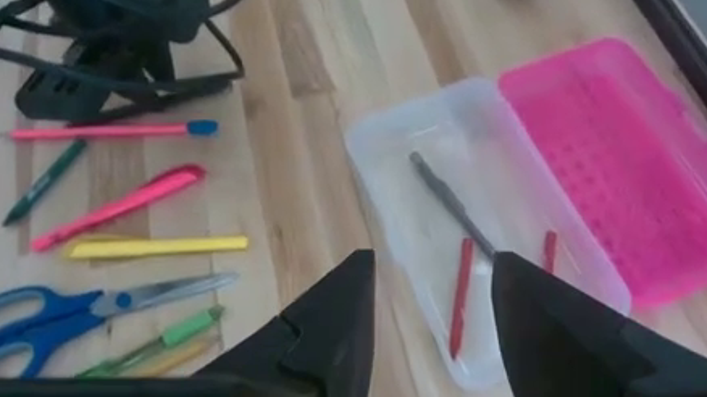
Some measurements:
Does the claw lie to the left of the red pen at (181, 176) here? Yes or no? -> No.
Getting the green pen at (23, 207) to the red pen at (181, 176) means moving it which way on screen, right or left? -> Right.
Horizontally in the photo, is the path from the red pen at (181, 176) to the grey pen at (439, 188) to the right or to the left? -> Right.
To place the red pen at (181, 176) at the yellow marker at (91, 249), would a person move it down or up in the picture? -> Down.
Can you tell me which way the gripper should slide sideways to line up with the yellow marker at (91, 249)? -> Left.
